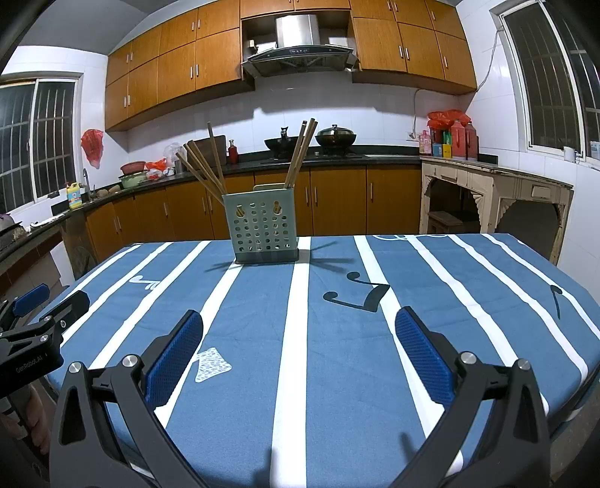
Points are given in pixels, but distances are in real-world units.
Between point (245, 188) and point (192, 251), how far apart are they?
1.113m

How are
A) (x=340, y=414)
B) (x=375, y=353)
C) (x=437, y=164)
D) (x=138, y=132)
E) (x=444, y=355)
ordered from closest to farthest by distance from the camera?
(x=444, y=355)
(x=340, y=414)
(x=375, y=353)
(x=437, y=164)
(x=138, y=132)

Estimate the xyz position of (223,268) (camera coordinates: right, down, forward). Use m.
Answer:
(-0.153, 0.050, 0.448)

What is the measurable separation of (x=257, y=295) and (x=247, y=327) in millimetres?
74

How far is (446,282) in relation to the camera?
0.339 m

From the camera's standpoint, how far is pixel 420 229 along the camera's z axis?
1.513m

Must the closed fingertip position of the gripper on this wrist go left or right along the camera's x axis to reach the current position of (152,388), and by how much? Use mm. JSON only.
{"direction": "left", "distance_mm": 53}

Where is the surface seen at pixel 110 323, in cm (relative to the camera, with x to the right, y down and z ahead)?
(-31.6, 13.4, 27.3)

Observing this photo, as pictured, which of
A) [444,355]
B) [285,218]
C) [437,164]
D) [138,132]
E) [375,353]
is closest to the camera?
[444,355]

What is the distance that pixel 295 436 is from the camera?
0.147 meters

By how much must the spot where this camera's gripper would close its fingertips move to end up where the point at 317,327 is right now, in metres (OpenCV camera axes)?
(0.021, 0.070, 0.152)

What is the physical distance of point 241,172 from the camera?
5.001 feet

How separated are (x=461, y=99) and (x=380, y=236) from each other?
222.3 centimetres

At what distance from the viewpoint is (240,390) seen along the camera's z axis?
7.69 inches

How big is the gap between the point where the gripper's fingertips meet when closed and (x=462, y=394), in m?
0.097

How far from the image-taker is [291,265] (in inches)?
17.49

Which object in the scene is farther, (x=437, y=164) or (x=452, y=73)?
(x=452, y=73)

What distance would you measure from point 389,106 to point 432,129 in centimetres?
45.6

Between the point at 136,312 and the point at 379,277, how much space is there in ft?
1.390

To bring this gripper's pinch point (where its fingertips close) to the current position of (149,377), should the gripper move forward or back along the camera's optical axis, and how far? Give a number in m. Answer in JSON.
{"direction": "back", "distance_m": 0.071}

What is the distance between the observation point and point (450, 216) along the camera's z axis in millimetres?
1218

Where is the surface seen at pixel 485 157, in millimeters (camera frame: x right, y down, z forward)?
(1629, -751, 1430)

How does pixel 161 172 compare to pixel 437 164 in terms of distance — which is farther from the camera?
pixel 161 172

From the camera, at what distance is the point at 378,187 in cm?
149.7

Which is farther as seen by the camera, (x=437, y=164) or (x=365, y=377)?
(x=437, y=164)

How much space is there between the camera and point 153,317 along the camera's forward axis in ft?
0.986

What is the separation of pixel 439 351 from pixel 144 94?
8.263 ft
